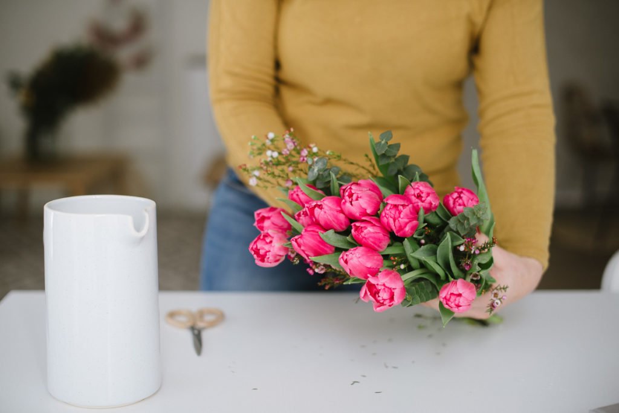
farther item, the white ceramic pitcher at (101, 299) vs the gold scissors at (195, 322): the gold scissors
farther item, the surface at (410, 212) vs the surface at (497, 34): the surface at (497, 34)
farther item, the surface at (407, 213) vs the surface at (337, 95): the surface at (337, 95)
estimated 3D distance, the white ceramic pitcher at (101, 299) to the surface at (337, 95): 524 mm
